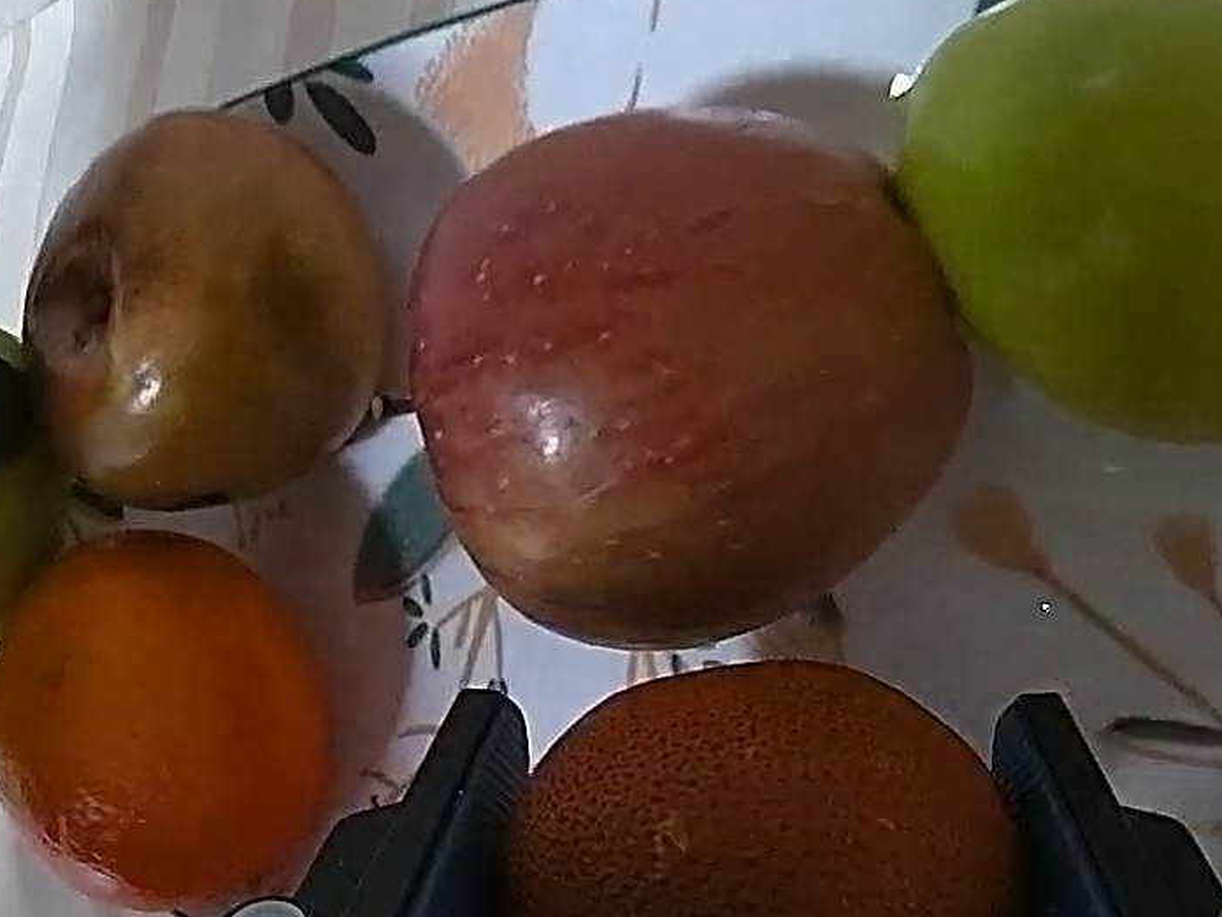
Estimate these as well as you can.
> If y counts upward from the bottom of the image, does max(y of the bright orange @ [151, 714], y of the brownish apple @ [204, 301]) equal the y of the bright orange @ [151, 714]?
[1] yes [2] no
[2]
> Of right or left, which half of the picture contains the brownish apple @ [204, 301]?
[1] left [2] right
[1]
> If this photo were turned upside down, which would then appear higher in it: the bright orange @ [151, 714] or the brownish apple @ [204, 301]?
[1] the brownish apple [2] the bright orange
[2]
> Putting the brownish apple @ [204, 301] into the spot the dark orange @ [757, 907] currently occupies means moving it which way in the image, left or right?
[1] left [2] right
[2]
